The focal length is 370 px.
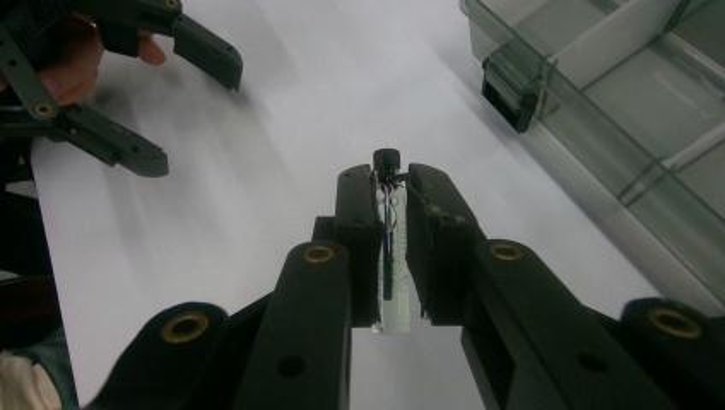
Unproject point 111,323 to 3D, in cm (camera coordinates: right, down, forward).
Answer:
(-14.4, 6.9, 21.3)

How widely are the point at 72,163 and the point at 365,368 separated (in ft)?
0.83

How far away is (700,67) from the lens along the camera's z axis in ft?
0.48

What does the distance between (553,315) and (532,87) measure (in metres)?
0.10

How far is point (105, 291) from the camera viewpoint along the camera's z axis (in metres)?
0.22

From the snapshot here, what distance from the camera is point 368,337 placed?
0.16m

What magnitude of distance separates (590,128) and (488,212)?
0.170 feet

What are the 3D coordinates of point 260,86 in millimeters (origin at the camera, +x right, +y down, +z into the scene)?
(-61, -72, 224)

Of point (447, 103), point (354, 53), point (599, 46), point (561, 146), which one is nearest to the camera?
point (599, 46)

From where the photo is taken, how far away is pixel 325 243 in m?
0.08

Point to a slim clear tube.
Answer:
(392, 257)

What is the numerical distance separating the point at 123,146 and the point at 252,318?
128 mm

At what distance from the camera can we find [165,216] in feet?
0.73

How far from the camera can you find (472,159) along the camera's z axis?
0.17 metres

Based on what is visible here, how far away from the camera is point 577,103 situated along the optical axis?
0.12 m

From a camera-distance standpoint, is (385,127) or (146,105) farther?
(146,105)

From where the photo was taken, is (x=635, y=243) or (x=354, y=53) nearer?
(x=635, y=243)

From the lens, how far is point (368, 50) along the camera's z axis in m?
0.20
